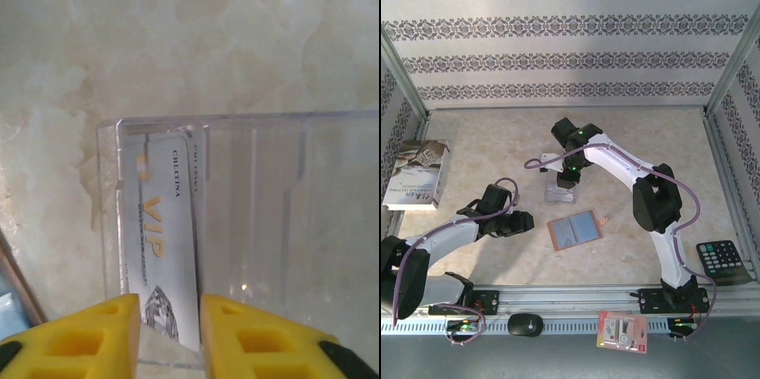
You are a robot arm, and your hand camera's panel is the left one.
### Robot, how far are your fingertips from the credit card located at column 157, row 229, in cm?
4.5

